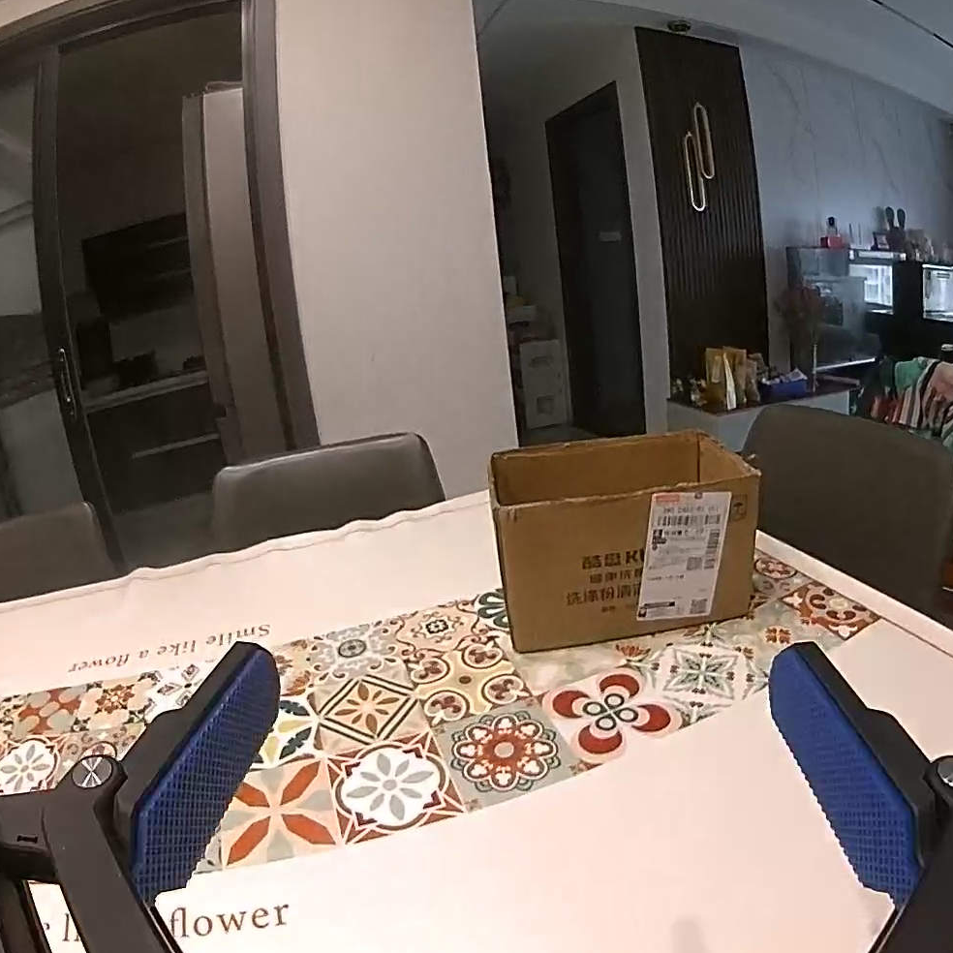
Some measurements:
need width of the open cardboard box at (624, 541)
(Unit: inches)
8.9 in.
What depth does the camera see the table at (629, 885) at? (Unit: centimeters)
28.7 cm.
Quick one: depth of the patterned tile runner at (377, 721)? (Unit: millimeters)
451 mm.
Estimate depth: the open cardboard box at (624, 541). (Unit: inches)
19.2 in.
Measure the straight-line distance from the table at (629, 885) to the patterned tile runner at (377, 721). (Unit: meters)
0.248 m.
